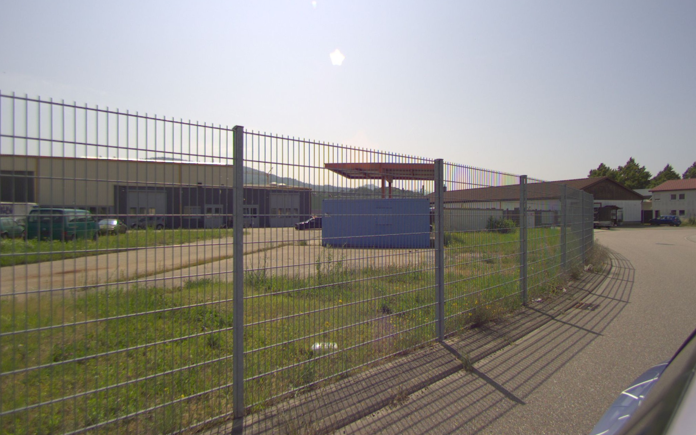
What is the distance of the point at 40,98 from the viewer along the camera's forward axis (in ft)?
6.37

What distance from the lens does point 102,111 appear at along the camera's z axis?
6.92 ft

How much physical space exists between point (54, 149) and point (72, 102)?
10.8 inches

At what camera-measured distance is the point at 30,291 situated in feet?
27.1

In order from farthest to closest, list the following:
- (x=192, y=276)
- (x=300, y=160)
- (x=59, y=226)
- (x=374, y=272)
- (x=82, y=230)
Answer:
(x=82, y=230), (x=59, y=226), (x=192, y=276), (x=374, y=272), (x=300, y=160)

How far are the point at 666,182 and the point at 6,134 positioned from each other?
297 feet

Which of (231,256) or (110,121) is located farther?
(231,256)

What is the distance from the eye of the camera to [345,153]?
329cm

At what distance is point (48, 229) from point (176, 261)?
8277 mm

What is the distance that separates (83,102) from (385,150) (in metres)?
2.44

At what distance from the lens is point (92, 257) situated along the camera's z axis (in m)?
14.8

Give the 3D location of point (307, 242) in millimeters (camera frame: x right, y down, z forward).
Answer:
(-2405, 1446, 21341)

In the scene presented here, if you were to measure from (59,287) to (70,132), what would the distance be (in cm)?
895

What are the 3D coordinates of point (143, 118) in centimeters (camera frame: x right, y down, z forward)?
(-127, -59, 222)

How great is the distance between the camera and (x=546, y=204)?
6.73 meters

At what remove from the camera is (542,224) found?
6554mm

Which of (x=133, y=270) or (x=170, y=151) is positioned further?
(x=133, y=270)

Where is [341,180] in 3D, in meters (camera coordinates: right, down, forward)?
(-0.05, -0.32, 3.21)

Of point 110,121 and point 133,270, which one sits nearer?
point 110,121

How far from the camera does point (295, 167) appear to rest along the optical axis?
3001 millimetres

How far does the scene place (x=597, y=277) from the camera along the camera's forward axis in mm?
8372

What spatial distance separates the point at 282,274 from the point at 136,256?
9145mm

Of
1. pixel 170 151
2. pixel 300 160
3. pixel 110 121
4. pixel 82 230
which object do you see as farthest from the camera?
pixel 82 230
